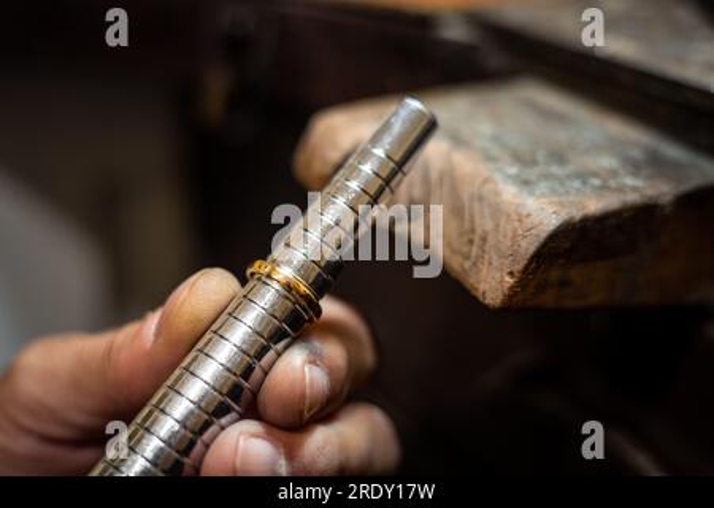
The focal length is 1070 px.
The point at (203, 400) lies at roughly 29.4 cm from the camera.
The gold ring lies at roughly 29.7 cm from the camera.
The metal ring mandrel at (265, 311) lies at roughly 29.6 cm from the camera.
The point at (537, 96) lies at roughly 41.3 cm from the camera.
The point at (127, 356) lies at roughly 32.7 cm from the camera.
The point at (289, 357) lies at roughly 30.8 cm from the camera.
